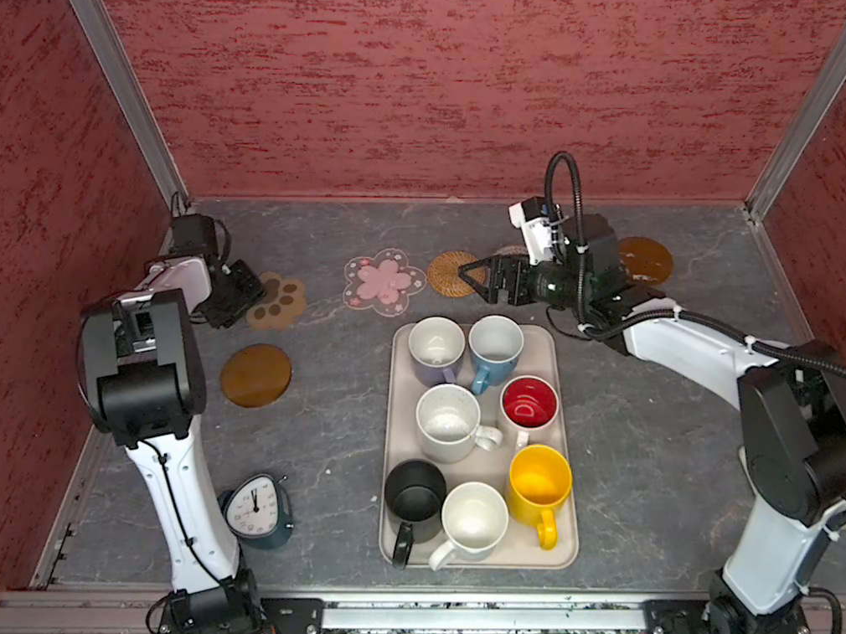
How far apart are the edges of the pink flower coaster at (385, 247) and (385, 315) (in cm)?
14.1
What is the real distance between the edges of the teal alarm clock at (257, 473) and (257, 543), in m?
0.09
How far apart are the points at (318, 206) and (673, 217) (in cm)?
71.9
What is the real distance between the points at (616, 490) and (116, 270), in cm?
90.2
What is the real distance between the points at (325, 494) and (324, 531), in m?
0.05
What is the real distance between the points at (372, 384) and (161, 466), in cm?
42.1
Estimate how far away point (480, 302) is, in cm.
108.7
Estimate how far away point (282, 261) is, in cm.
114.6
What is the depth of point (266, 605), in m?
0.78
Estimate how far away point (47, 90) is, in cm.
86.2
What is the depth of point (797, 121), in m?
1.09
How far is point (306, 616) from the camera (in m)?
0.77
